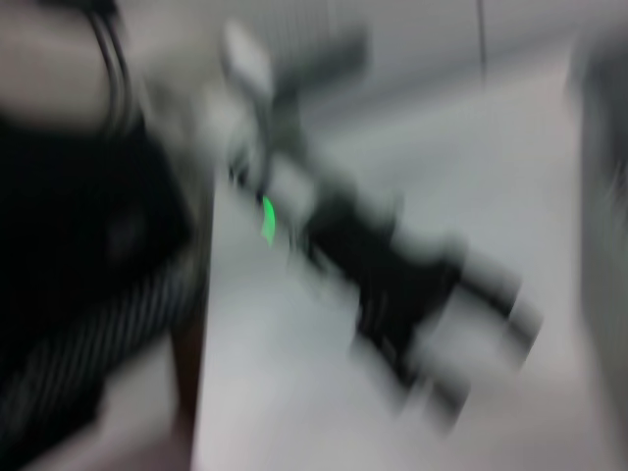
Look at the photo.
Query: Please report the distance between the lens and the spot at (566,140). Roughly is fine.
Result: Maybe 70 cm.
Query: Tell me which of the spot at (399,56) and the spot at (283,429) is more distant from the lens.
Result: The farther one is the spot at (399,56).
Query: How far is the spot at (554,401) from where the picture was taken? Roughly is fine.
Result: 46 cm, roughly.
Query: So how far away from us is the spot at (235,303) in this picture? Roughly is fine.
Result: 64 cm, roughly.
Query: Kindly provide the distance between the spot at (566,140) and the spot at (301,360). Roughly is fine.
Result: That's roughly 40 cm.
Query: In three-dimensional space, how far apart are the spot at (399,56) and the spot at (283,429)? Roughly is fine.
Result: About 48 cm apart.
